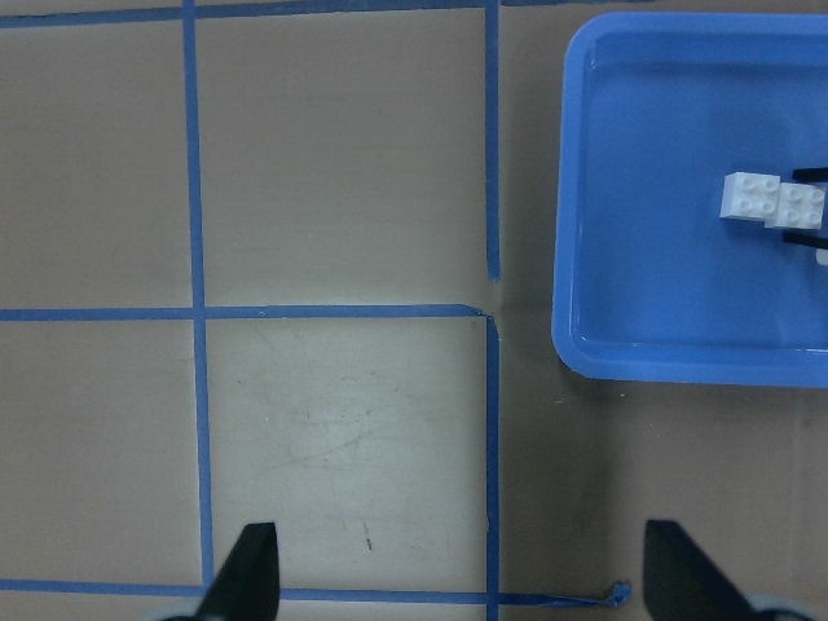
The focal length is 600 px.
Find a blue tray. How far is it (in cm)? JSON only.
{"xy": [674, 294], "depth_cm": 47.0}
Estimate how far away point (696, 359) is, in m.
0.457
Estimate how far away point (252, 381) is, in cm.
49.8
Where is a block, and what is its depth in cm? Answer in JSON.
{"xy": [752, 194], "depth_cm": 44.1}
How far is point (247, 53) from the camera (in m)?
0.480
